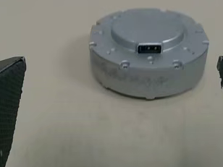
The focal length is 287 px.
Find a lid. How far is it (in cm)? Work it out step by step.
Position in the image: (148, 28)
Edges: (110, 28), (184, 30)
Size in pixels = sqrt((184 - 110)^2 + (30 - 28)^2) = 74 px
Actual size: about 5.0 cm
Distance = focal length * actual size / size in pixels = 287 * 5.0 / 74 = 19.4 cm
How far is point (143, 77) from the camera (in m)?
0.18
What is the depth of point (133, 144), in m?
0.16
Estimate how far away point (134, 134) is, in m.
0.17
